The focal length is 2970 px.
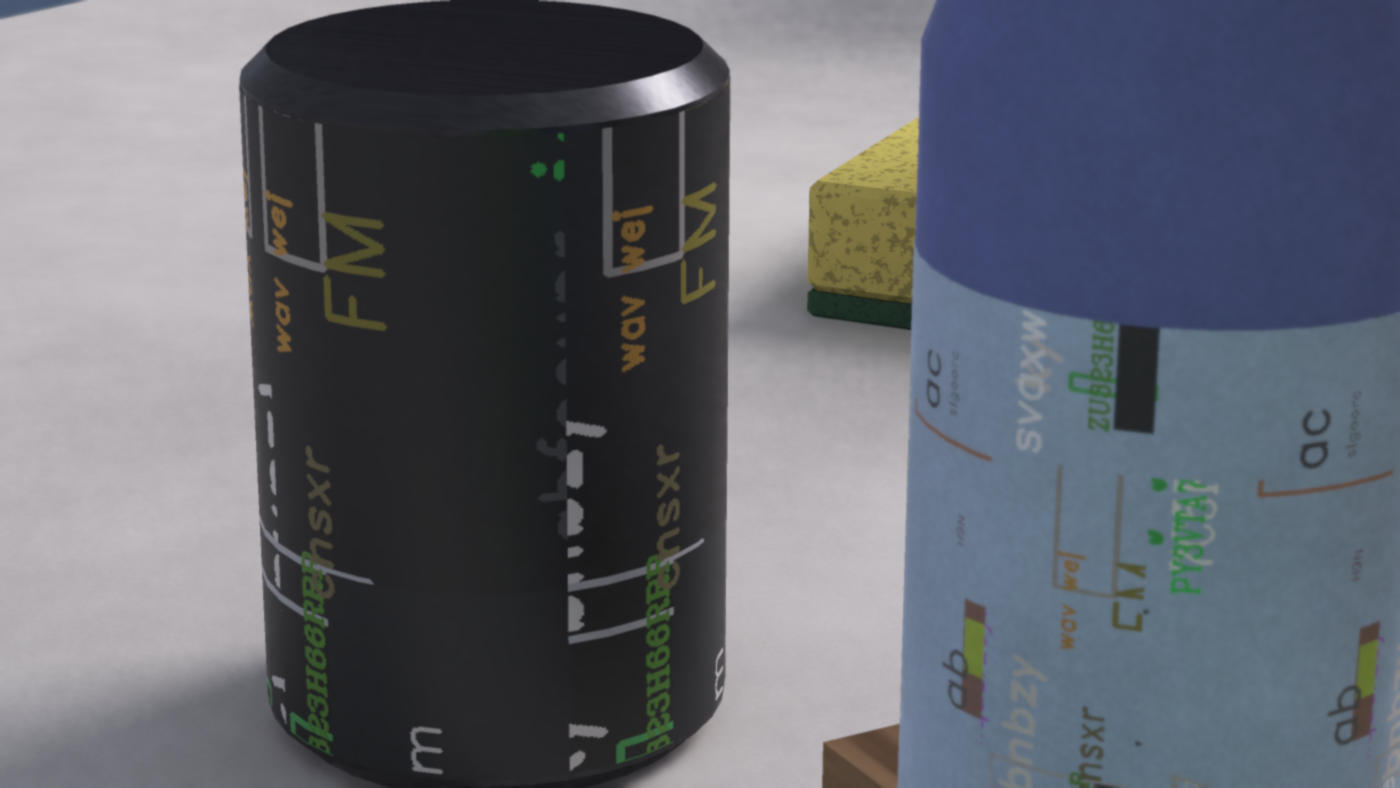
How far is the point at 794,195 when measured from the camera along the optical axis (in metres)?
0.780

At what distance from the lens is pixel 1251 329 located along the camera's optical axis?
0.302 m

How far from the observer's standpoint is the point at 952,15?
1.031 ft

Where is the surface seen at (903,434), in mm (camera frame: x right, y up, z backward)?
(42, -8, -608)

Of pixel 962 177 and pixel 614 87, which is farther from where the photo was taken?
pixel 614 87

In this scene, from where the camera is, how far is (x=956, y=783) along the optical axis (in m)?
0.333

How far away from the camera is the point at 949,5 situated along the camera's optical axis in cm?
31.6

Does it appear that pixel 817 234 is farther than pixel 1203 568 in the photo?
Yes

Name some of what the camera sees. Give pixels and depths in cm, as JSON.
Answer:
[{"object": "can", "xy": [490, 387], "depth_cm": 42.8}]

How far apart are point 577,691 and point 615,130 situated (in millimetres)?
86

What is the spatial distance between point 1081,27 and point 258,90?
0.170 m

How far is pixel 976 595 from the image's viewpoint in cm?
32.4

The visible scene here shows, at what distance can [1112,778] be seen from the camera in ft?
1.051

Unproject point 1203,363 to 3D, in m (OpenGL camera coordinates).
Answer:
(0.051, 0.003, -0.303)

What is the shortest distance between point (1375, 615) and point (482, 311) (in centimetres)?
15.1

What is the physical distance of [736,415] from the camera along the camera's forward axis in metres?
0.618

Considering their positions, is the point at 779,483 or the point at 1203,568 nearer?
the point at 1203,568

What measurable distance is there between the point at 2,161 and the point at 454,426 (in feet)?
1.362
